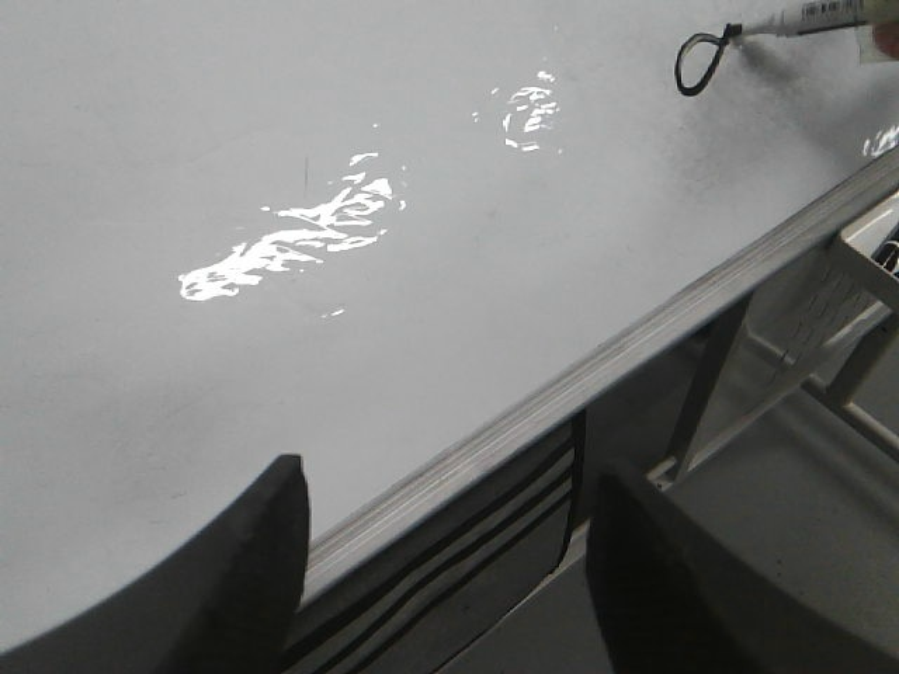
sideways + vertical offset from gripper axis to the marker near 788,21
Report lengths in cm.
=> Right 17.3 cm and up 8.4 cm.
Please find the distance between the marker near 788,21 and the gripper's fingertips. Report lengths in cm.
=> Approx. 33.9 cm.
